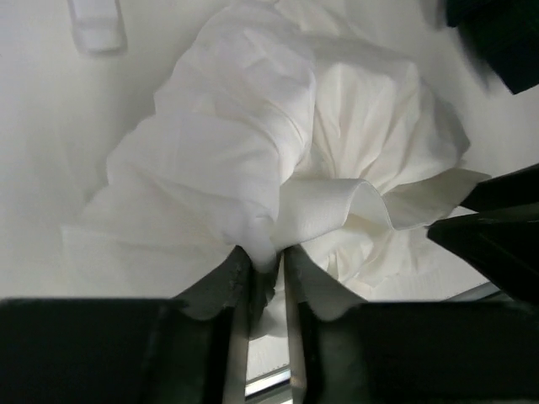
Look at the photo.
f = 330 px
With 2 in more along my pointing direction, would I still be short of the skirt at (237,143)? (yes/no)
No
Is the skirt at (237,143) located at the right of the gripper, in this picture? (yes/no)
No
